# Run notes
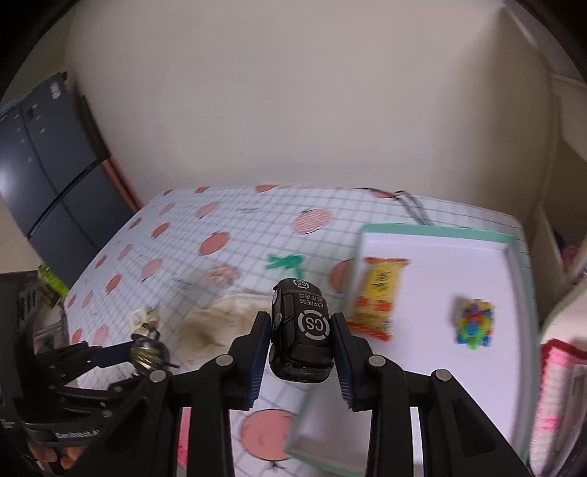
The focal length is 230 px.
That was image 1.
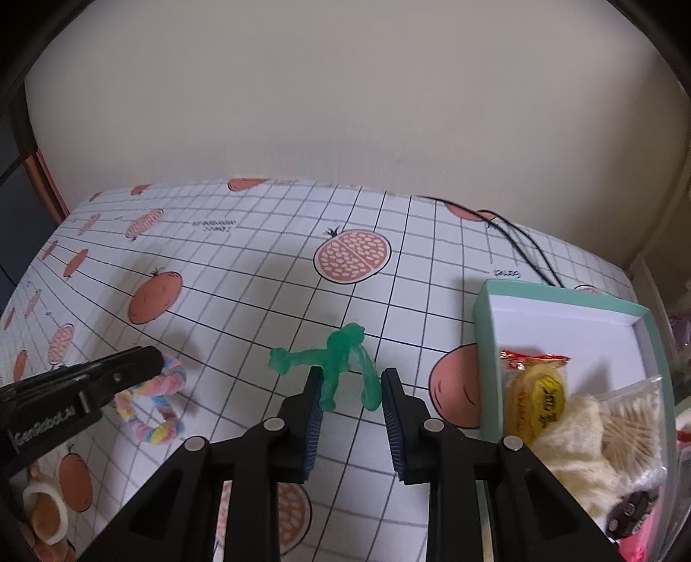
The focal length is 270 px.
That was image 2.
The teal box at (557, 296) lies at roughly 16.9 centimeters from the camera.
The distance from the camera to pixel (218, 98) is 28.6 centimeters.
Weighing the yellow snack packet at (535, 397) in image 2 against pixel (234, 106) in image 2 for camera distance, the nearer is the yellow snack packet at (535, 397) in image 2.
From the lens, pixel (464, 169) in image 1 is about 32.7 centimeters away.
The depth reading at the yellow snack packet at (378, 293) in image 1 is 22.8 centimeters.
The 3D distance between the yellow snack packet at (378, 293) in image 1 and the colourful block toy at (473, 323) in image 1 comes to 10.9 centimeters.
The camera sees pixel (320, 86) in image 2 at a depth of 25.7 centimeters.
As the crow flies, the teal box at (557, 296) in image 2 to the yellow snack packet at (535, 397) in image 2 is 9.8 centimeters.
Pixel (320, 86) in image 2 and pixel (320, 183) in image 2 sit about 14.0 centimeters from each other.
